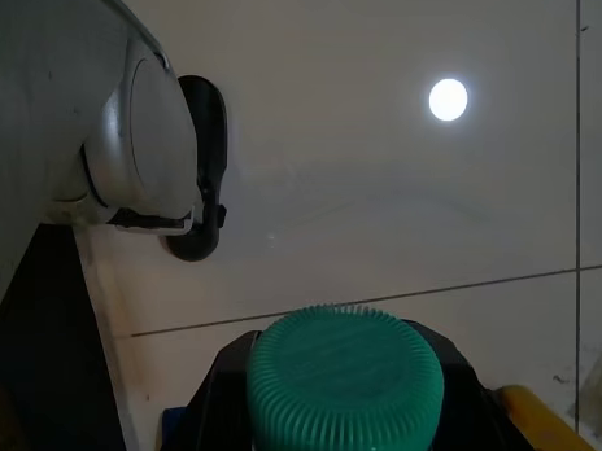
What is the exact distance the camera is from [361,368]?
69mm

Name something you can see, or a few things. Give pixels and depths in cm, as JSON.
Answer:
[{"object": "green cap", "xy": [343, 394], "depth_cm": 6.5}]

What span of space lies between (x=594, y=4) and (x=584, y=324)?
36.8 centimetres

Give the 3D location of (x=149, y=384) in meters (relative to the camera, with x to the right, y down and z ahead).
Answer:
(-0.183, 0.192, 0.620)

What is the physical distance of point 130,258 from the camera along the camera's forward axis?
1.957ft

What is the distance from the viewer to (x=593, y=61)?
60.8cm

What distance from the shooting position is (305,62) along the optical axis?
58.0 centimetres

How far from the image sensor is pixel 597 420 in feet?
2.185

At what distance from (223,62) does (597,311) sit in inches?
20.89

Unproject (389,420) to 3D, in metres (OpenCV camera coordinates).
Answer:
(0.011, 0.024, 0.063)

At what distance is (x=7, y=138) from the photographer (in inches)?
5.05

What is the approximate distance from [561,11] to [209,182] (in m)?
0.429

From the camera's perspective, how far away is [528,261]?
63.4cm

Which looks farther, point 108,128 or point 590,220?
point 590,220

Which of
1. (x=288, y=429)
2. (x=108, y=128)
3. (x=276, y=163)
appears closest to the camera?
(x=288, y=429)

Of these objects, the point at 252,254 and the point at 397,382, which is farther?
the point at 252,254

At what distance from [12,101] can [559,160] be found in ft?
2.024

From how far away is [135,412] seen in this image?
623 mm
